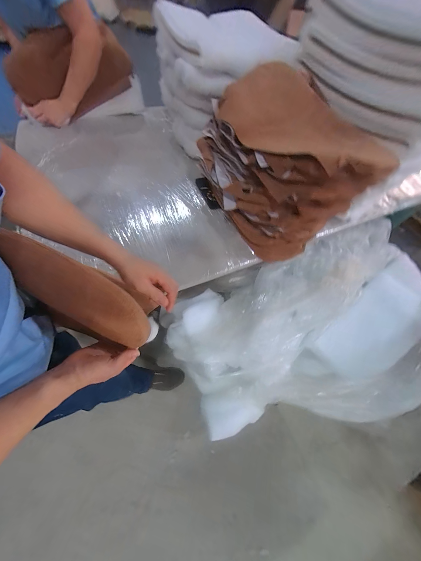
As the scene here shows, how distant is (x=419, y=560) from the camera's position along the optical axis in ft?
2.839

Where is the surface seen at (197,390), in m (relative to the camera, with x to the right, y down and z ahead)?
(-0.074, 0.612, 1.093)

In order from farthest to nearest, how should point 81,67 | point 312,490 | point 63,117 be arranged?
point 312,490, point 63,117, point 81,67

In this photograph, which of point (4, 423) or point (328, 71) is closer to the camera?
point (4, 423)

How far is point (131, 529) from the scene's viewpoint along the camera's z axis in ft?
2.700

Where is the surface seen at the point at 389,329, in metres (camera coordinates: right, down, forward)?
(0.722, 0.200, 0.793)

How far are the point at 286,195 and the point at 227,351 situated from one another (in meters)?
0.599

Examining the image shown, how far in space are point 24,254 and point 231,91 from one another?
0.678m

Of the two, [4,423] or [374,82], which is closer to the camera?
[4,423]

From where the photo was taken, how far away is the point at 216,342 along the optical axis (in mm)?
802

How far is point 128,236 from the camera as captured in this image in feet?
2.036

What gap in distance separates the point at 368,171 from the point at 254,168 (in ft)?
0.757

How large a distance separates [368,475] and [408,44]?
1553mm

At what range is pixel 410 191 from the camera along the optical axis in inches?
37.67

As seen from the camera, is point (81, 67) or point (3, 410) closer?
point (3, 410)

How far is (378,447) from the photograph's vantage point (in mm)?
986

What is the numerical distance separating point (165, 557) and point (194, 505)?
218mm

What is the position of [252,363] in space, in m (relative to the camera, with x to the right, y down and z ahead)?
(0.170, 0.332, 0.787)

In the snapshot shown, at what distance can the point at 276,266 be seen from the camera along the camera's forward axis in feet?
2.640

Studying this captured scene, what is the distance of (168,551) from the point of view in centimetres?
83.9

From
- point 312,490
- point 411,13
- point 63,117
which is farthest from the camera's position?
point 312,490

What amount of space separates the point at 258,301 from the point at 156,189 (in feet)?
1.858

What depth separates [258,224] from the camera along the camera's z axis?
0.555 meters
